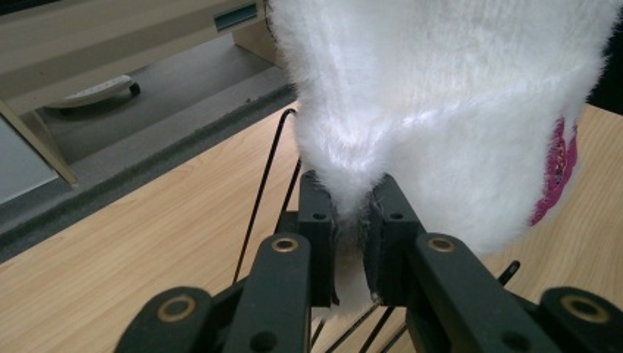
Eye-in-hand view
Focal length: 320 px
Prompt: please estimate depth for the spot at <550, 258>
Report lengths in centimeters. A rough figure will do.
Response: 32

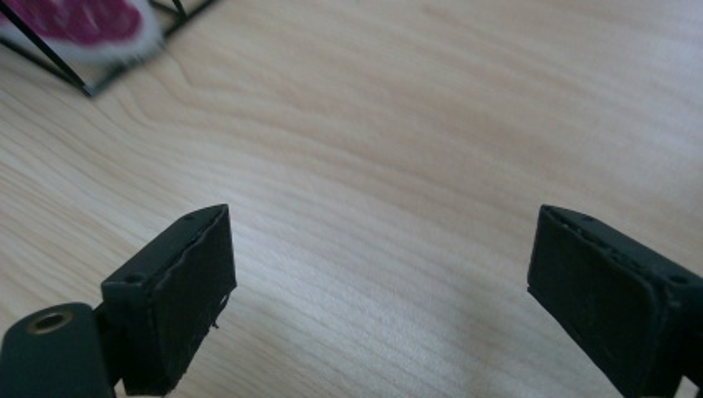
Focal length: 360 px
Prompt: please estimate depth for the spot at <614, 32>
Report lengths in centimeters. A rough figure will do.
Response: 19

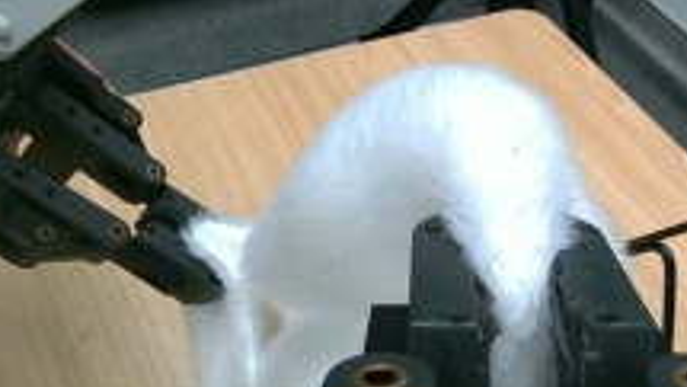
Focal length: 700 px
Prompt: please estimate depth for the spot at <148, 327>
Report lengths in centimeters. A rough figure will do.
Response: 37

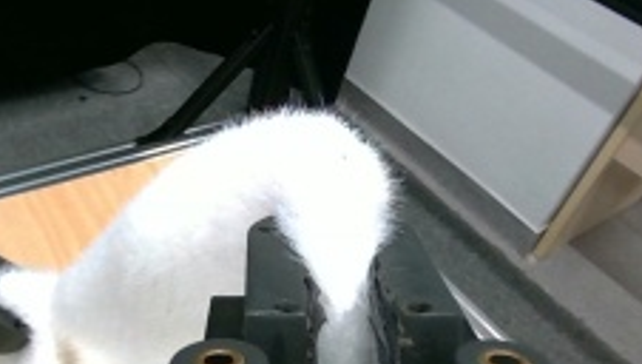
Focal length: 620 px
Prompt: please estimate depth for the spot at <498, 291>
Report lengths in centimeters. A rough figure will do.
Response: 142

